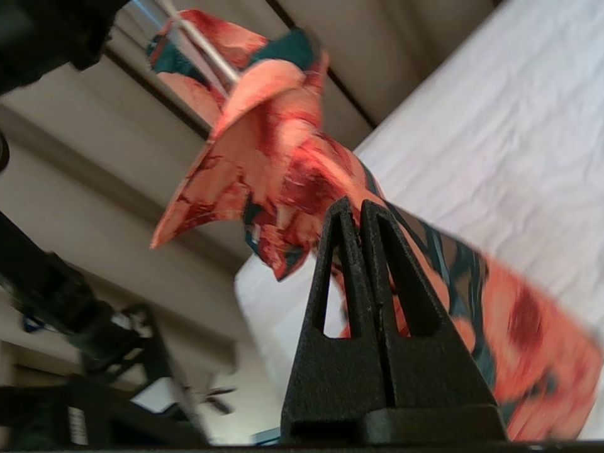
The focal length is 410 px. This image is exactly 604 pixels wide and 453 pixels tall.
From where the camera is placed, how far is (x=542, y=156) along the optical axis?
28.22 inches

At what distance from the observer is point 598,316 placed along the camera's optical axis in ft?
1.804

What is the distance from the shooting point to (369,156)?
967mm

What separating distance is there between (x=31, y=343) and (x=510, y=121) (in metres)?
1.575

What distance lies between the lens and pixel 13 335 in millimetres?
1358

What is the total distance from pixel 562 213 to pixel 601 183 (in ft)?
0.256

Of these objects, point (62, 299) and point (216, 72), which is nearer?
point (216, 72)

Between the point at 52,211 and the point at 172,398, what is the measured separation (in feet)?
2.207

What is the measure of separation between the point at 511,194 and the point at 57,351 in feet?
5.041

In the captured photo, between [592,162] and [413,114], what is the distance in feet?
1.345

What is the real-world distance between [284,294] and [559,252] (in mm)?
558

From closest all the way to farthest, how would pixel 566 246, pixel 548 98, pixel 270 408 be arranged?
pixel 566 246
pixel 548 98
pixel 270 408

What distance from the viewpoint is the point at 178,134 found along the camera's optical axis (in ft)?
3.976

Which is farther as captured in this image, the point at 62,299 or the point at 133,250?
the point at 133,250

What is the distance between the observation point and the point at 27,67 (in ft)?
0.963

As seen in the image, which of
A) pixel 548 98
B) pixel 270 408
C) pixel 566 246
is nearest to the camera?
pixel 566 246

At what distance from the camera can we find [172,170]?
1230 mm

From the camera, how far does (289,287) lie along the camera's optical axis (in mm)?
915

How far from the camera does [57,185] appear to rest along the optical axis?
105.8 cm

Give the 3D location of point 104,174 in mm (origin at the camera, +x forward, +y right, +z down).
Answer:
(1125, -532, -141)

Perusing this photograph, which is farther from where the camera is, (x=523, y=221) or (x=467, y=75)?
(x=467, y=75)

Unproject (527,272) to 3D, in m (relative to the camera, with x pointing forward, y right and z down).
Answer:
(0.633, 0.366, 0.075)

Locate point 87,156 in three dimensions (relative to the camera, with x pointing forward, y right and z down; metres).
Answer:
(1.085, -0.558, -0.183)
